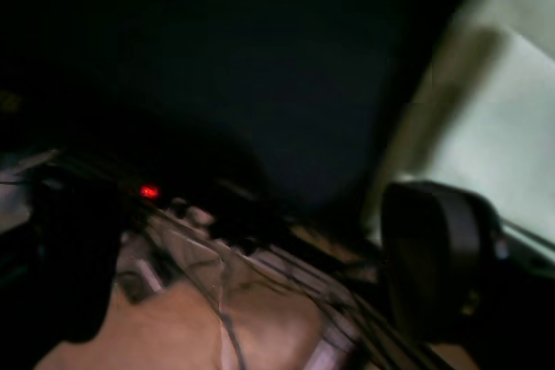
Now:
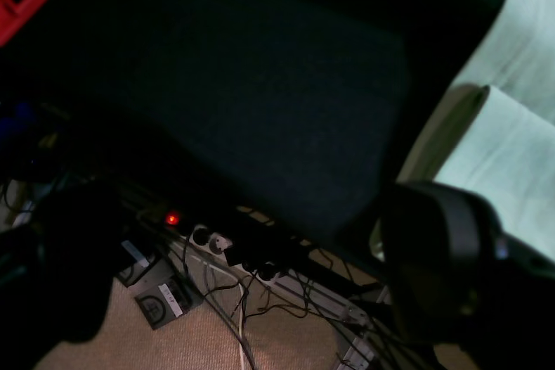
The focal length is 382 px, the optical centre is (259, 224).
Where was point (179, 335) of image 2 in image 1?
[159, 311]
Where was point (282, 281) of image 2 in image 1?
[263, 257]
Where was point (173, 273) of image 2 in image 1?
[152, 249]
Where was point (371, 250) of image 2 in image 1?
[361, 228]
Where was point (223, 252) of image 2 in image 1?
[202, 227]
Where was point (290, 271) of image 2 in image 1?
[272, 247]
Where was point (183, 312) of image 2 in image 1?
[162, 288]
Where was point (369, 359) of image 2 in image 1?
[352, 338]
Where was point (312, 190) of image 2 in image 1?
[292, 158]
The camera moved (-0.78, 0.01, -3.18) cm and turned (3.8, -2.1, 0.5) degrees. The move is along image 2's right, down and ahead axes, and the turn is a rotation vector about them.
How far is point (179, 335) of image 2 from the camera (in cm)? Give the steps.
In image 1: (159, 311)
Lens distortion: small
Corrected for the turn = (159, 311) rotated by (-3.8, 2.1, -0.5) degrees = (173, 338)
Shift in x = 173 − 179 = -6 px, too small to triangulate
Depth by eye ≈ 98.5 cm
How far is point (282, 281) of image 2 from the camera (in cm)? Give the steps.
In image 1: (263, 257)
Lens distortion: small
Corrected for the turn = (263, 257) rotated by (-3.8, 2.1, -0.5) degrees = (278, 283)
Shift in x = 278 − 282 = -4 px, too small to triangulate
Depth by eye ≈ 90.9 cm
